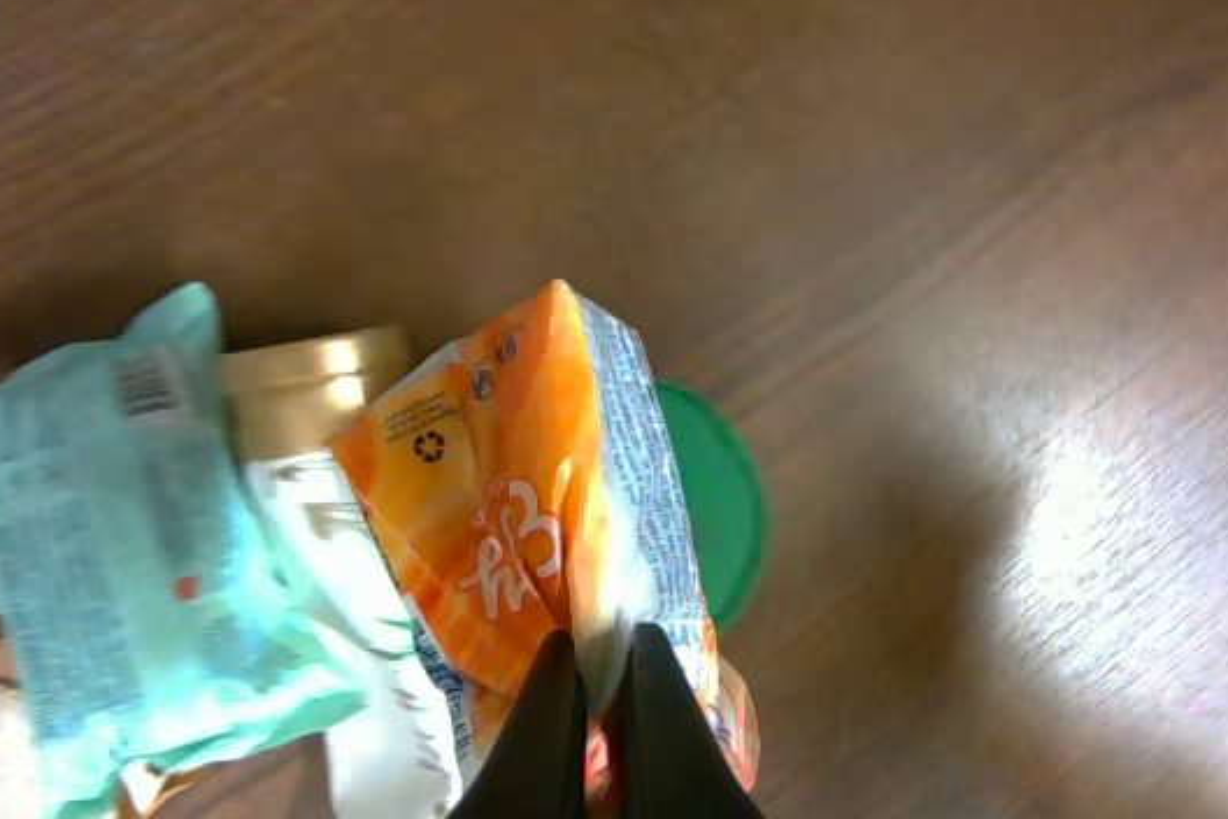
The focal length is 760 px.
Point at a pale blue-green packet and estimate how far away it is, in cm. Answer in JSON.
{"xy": [66, 471], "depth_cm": 17.7}
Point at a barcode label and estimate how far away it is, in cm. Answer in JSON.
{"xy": [150, 389], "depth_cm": 19.2}
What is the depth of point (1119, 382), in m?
0.28
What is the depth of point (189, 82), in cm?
22.1
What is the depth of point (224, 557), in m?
0.18
